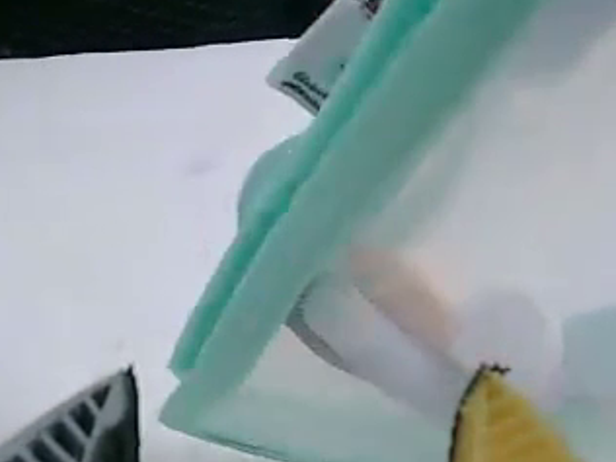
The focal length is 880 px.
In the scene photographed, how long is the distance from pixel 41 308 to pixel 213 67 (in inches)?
6.44

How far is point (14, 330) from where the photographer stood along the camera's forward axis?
0.29 m

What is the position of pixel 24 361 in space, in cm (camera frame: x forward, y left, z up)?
(28.5, 9.4, -4.4)

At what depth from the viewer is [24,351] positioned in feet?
0.94

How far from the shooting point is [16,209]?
33.2cm

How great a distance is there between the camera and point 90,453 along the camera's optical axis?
0.360 feet

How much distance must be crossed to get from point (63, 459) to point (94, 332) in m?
0.20

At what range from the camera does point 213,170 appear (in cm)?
36.9

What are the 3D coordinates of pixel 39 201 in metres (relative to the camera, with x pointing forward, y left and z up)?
(0.337, 0.104, 0.012)

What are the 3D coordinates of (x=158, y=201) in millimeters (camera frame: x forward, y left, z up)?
(350, 59, 12)

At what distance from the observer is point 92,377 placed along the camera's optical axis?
0.936 feet

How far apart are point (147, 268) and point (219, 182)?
5.7 cm

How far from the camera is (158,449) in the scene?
0.27m

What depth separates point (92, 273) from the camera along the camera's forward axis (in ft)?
1.04

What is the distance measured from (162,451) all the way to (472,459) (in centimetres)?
16.9

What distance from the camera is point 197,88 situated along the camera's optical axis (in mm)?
404

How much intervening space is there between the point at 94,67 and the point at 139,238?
109 millimetres
